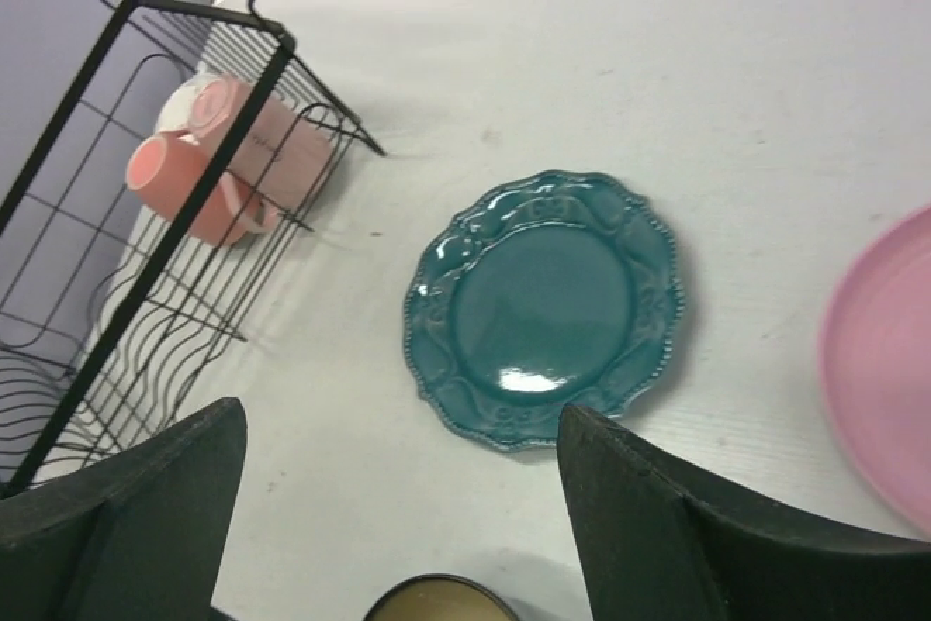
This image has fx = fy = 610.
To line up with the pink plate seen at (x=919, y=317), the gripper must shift right.
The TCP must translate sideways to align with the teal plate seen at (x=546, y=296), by 9.9 centimeters right.
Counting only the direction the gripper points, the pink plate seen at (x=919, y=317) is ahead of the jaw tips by 13.1 centimeters.
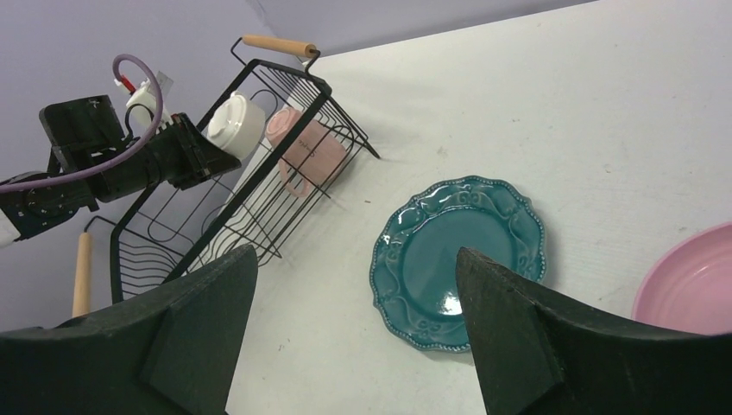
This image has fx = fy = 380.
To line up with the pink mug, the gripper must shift left.
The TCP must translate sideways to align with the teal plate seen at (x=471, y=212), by 13.0 centimeters right.
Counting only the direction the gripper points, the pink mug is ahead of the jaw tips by 33.9 centimeters.
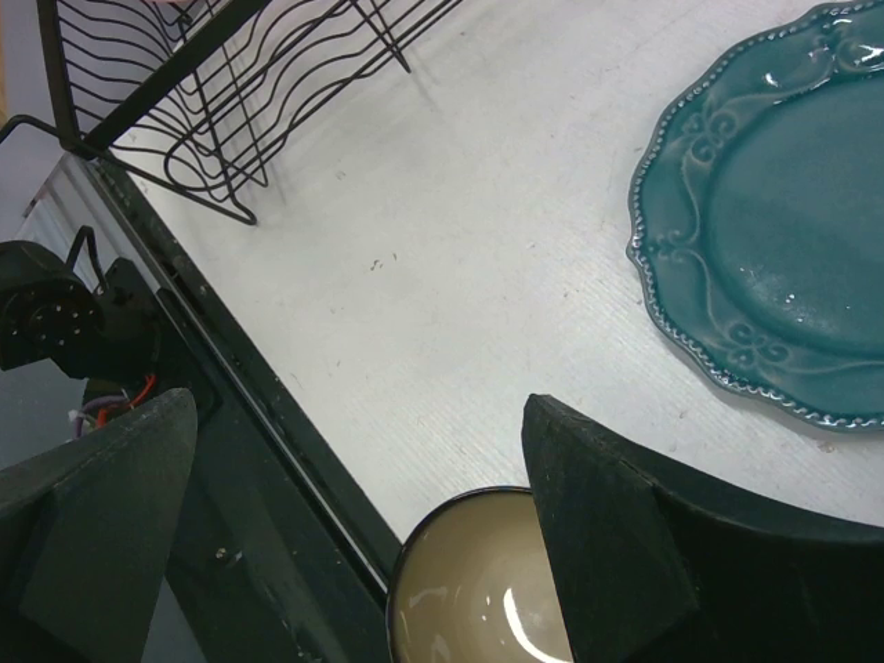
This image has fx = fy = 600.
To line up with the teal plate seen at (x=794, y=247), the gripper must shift right.
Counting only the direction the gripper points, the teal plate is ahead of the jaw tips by 12.8 centimeters.
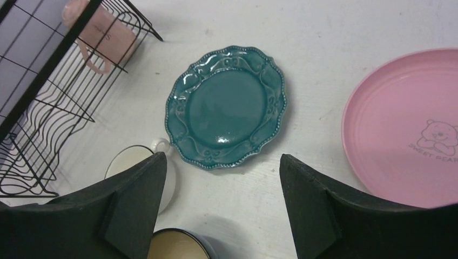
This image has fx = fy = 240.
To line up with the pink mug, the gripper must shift left.
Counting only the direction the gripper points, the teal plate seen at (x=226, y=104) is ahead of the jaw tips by 18.8 centimeters.
